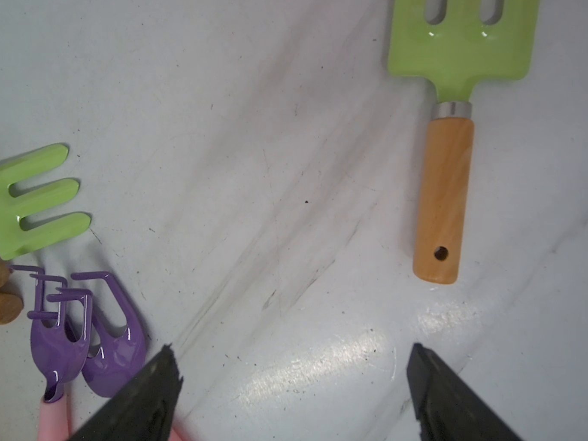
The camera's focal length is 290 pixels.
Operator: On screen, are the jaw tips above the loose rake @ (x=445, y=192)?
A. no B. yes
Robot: A
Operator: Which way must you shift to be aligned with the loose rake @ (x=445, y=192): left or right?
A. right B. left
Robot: A
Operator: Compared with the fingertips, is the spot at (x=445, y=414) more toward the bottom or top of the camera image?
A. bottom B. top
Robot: A
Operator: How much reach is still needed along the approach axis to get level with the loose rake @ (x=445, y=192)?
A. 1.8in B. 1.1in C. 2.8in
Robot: C
